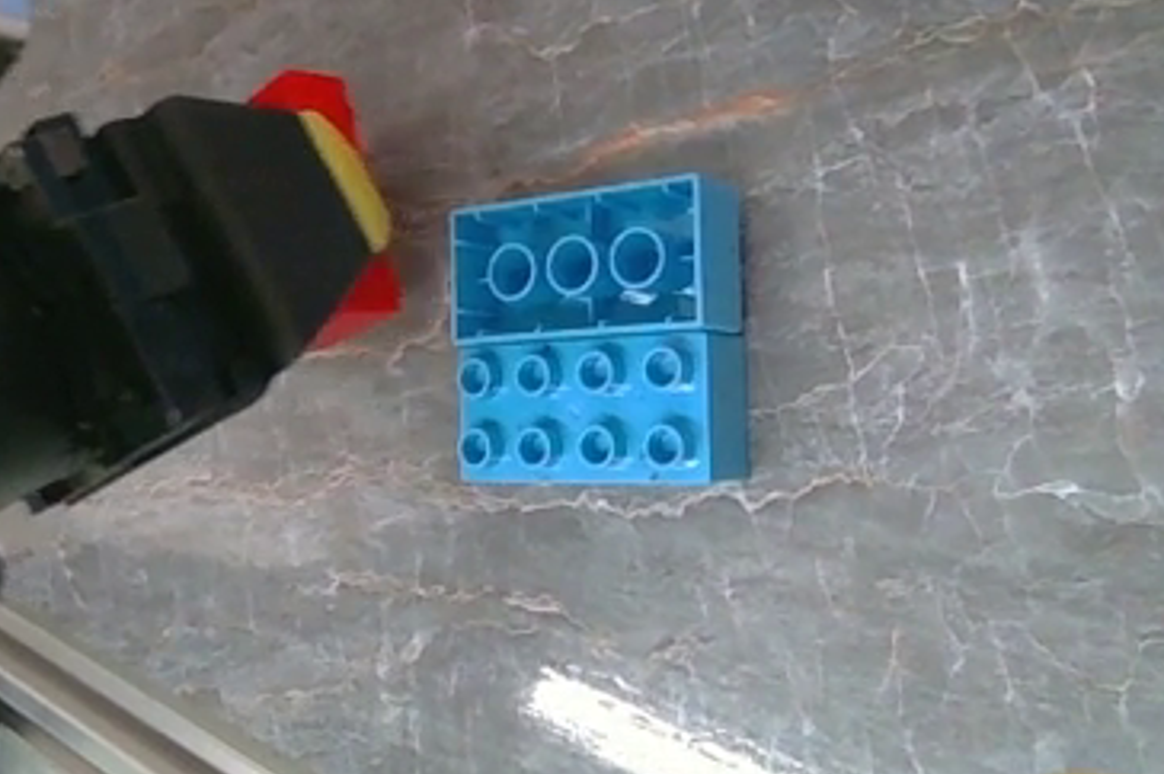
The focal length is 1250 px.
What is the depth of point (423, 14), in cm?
33.2
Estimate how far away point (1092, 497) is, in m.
0.227
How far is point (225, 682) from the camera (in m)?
0.369
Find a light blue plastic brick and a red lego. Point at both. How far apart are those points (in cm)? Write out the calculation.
Light blue plastic brick: pixel (631, 257), depth ≈ 26.8 cm
Red lego: pixel (330, 84), depth ≈ 32.1 cm
Offset in the image plane ≈ 8.4 cm
Depth offset = 32.1 - 26.8 = 5.3 cm
Total distance = √(offset in the image plane² + depth offset²) = √(8.4² + 5.3²) = 9.9 cm
